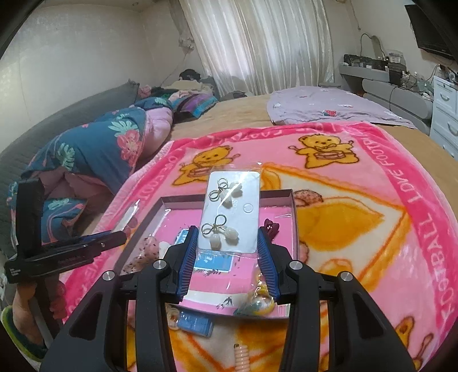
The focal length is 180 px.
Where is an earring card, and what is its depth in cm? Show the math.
Position in the image: (230, 217)
Edges: (203, 208), (258, 212)
Span in pixels = √((258 − 203)² + (212 − 208)²) = 55 px
Physical span ≈ 4.0 cm
Depth = focal length × physical span ÷ span in pixels = 180 × 4.0 ÷ 55 = 13.1 cm
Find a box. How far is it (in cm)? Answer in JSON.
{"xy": [294, 217], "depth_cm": 27.1}
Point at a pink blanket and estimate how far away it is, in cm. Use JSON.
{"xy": [372, 206], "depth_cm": 25.3}
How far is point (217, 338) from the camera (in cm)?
16.5
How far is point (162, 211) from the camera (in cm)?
40.5
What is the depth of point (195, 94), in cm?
137.9
